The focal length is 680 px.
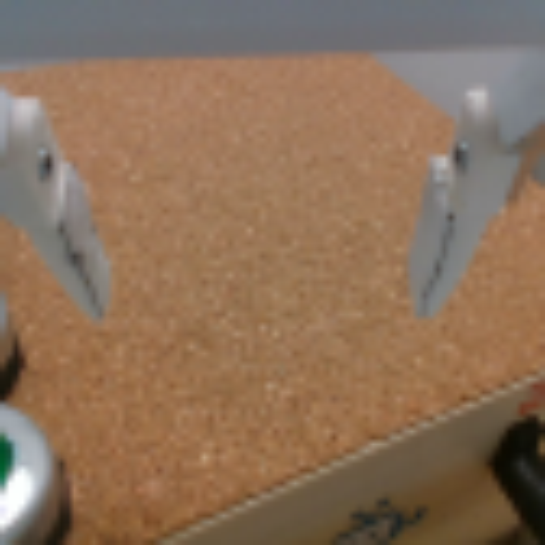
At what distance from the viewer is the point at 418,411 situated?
313 millimetres

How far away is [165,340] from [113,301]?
3.9 cm

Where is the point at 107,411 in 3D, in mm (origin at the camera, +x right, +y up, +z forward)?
(-75, -61, 300)

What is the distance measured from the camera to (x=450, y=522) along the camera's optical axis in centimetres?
39.9

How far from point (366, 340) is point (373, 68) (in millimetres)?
311

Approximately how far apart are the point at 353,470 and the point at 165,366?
0.098 metres

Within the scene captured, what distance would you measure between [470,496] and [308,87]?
323mm

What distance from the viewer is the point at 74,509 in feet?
0.873

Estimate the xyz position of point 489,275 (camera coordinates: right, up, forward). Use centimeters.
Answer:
(11.9, -0.1, 38.6)

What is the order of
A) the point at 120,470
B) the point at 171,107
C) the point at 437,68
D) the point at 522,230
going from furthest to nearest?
the point at 437,68, the point at 171,107, the point at 522,230, the point at 120,470

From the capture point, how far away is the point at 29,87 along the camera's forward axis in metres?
0.506

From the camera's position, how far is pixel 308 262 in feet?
1.258

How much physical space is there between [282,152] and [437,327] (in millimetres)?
178

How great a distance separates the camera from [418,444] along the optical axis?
1.037 feet

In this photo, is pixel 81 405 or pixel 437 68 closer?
pixel 81 405

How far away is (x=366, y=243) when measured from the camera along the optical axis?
40.0 centimetres

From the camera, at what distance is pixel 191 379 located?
12.46 inches

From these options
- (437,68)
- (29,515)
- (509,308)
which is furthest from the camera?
(437,68)

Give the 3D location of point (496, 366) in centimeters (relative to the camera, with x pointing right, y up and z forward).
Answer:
(10.6, -4.6, 33.6)

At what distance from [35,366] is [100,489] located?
7.3cm

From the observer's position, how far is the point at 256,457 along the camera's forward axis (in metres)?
0.289

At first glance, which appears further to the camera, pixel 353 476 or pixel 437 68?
pixel 437 68

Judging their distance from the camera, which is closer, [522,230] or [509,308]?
[509,308]
